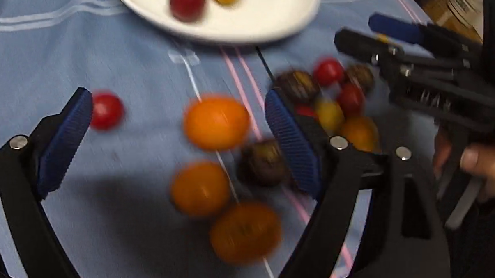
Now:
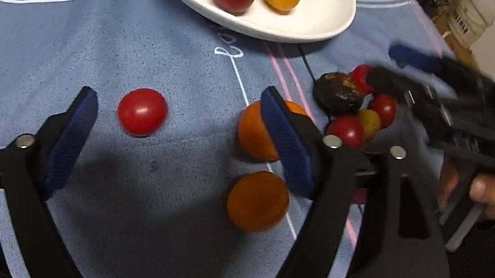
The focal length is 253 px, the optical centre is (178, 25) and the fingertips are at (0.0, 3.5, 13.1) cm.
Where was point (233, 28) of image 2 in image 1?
[187, 37]
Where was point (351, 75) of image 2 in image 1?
[312, 68]
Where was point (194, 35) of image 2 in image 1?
[154, 46]
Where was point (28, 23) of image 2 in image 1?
[17, 46]
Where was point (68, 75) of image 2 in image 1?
[48, 86]
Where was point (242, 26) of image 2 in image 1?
[195, 34]
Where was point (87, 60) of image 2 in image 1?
[62, 73]
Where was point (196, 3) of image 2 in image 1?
[152, 18]
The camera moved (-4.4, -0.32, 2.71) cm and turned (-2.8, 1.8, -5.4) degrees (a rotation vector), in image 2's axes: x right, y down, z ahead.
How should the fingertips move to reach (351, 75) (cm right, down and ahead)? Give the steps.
Same point in image 1: (312, 68)
Lens distortion: too large to triangulate
Depth: about 19.1 cm
Right of the camera: about 16.1 cm
Down from the camera: about 4.6 cm
Offset = (right, down, depth) - fingertips = (16.1, 4.6, 19.1) - (0.0, 3.5, 13.1) = (16.1, 1.1, 6.0) cm
Between the fingers? no
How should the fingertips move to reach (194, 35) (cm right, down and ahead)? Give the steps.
Same point in image 1: (154, 46)
Lens distortion: small
Without the rotation = (154, 46) rotated by (2.8, -1.8, 5.4) degrees = (145, 31)
Parallax in x = 145 - 194 = -49 px
Pixels from centre = 145 - 178 = -33 px
Depth = (focal length * move right - pixels from centre * move ahead) / parallax = (253 * (-4.4) - (-33) * 2.71) / (-49) = (-1113.2 - (-89.43)) / (-49) = -1023.77 / (-49) = 20.9 cm
Right of the camera = (x - centre x) * depth / focal length = (194 - 178) * 20.9 / 253 = 1.3 cm
Down from the camera = (y - centre y) * depth / focal length = (35 - 25) * 20.9 / 253 = 0.8 cm
Offset = (right, down, depth) - fingertips = (1.3, 0.8, 20.9) - (0.0, 3.5, 13.1) = (1.3, -2.7, 7.8) cm
Between the fingers? no
